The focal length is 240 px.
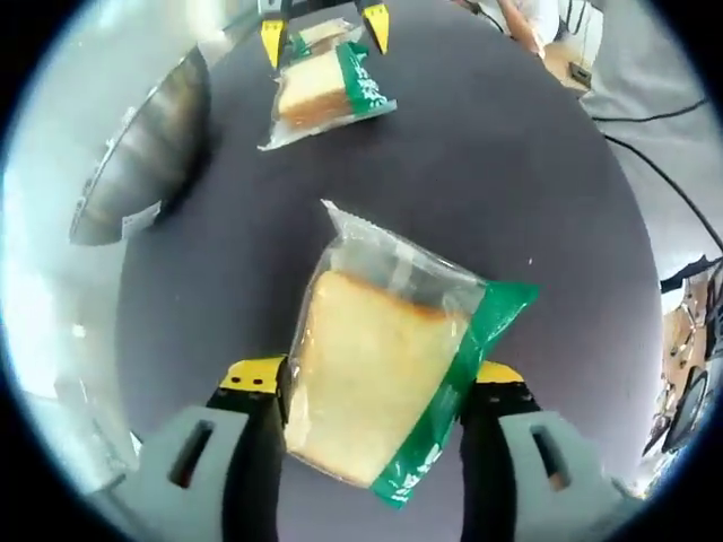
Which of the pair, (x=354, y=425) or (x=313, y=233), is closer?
(x=354, y=425)

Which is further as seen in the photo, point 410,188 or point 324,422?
point 410,188

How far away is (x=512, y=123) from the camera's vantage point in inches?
6.22

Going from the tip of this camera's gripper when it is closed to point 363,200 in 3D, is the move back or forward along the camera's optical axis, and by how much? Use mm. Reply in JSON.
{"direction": "forward", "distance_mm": 38}

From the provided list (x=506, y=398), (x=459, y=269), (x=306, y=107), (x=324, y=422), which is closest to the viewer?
(x=506, y=398)

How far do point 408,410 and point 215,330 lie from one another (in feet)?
0.52

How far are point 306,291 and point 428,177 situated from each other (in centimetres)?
11.3

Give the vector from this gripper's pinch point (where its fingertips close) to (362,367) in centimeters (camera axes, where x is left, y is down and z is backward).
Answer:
(0.0, -0.6, 2.9)

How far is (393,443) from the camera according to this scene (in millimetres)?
84

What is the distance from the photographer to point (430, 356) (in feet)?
0.30

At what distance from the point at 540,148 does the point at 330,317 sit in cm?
20.8

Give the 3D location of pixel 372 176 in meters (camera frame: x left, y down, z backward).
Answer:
(-0.003, -0.064, -0.167)

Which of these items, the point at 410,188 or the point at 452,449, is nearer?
the point at 452,449

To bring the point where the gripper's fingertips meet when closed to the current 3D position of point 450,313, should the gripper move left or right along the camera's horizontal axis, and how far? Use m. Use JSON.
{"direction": "right", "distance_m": 0.038}

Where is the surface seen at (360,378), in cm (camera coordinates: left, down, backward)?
(0.3, 4.9, -9.4)

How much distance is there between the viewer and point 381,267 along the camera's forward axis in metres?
0.12

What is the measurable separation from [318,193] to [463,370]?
0.496ft

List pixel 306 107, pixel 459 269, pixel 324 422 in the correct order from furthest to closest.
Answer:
pixel 306 107
pixel 459 269
pixel 324 422

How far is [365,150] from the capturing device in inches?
6.92

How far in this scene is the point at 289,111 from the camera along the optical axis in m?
0.17

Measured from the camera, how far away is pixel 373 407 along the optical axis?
0.294 feet

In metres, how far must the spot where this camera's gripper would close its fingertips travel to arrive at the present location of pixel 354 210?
0.10

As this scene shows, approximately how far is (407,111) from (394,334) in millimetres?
189

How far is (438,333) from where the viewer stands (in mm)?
94

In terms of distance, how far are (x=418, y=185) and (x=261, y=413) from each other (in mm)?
158

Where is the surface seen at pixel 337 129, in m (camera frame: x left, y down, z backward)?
(0.029, -0.122, -0.191)

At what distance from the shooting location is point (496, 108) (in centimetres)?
16.6
